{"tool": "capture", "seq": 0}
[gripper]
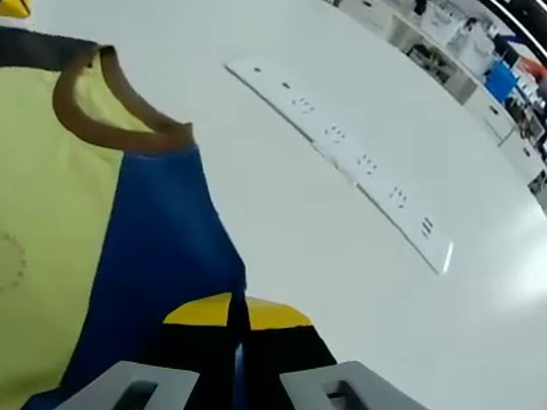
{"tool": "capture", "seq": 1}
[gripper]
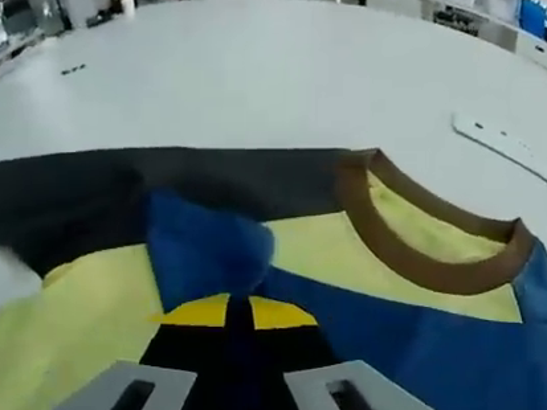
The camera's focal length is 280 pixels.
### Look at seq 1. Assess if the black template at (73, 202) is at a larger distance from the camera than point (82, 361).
Yes

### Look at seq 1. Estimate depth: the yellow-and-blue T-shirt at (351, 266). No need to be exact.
0.14 m

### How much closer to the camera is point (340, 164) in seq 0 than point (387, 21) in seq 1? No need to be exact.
0.28 m

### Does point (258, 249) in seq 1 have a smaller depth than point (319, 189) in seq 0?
Yes

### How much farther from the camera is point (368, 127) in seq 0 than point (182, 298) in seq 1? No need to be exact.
0.16 m

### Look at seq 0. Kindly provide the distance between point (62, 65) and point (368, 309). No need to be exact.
0.31 m

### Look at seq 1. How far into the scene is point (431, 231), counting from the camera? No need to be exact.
0.15 m

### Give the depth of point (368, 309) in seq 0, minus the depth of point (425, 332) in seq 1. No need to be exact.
0.06 m

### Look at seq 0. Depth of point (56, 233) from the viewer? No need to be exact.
0.11 m

